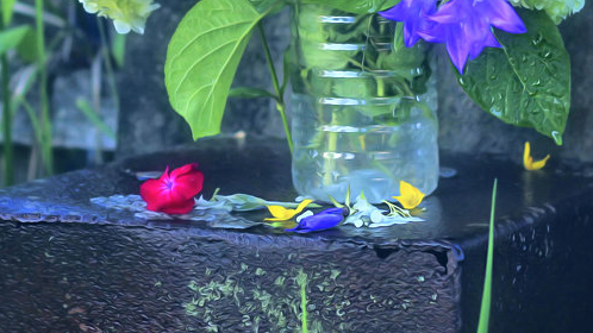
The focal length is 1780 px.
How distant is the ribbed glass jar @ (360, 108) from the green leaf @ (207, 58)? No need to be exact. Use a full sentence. The direct distance between the green leaf @ (207, 58) and the ribbed glass jar @ (360, 108) works out to 0.10 m.
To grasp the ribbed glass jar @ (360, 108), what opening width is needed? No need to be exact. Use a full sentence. A gripper closing on the ribbed glass jar @ (360, 108) needs an opening of about 0.10 m.
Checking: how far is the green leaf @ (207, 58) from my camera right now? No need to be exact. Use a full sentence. The distance from the camera to the green leaf @ (207, 58) is 1.14 m.
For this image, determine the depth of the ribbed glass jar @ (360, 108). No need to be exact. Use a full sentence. The distance between the lens and the ribbed glass jar @ (360, 108) is 1.13 m.
